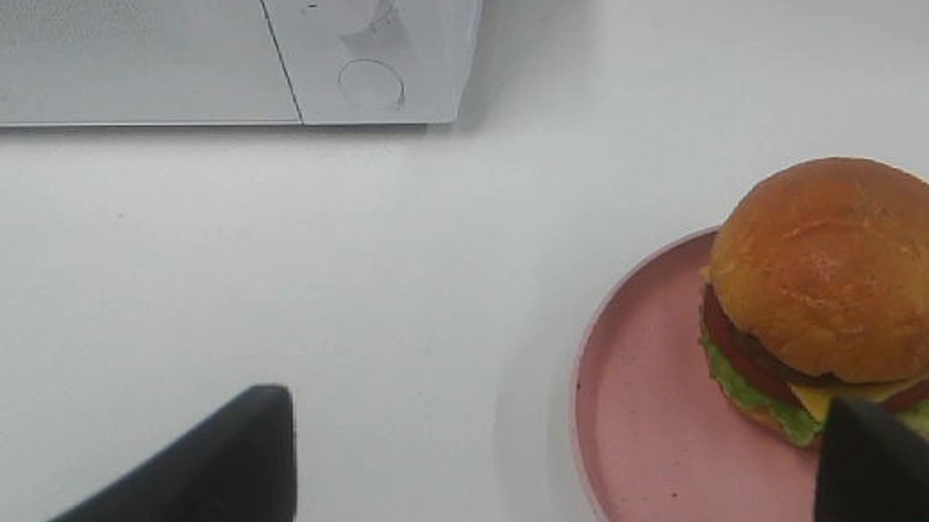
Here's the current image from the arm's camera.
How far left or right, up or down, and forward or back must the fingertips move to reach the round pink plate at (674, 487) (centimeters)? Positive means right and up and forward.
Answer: (4.9, -16.3, 20.5)
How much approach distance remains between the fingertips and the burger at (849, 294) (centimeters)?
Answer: 19.1
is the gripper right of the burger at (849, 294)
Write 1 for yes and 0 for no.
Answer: 0
